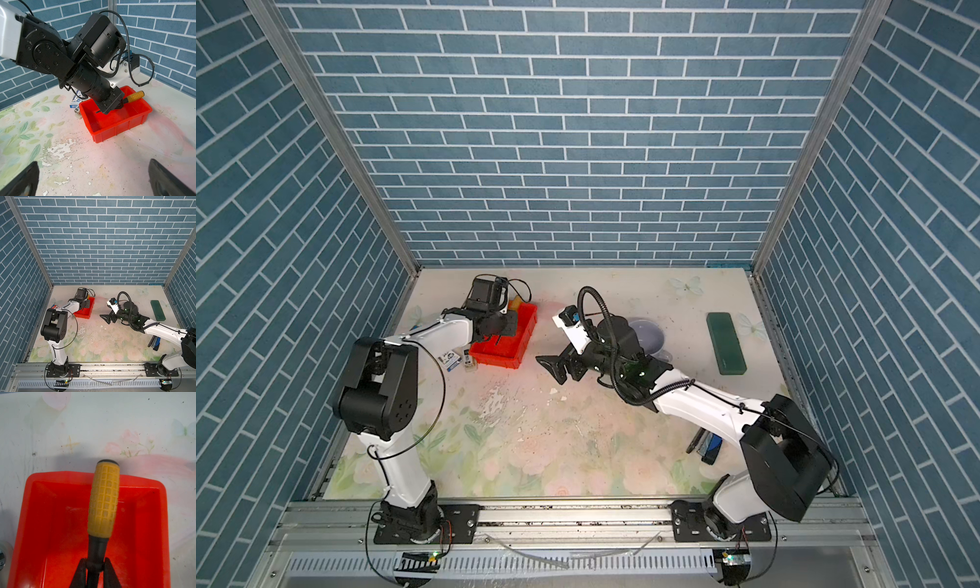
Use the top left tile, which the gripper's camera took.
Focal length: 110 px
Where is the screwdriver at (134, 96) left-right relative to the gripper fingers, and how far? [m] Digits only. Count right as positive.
+0.141
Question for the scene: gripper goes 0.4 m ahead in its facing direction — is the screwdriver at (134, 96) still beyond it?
No
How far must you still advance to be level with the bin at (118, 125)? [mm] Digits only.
190
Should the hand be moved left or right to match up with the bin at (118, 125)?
right
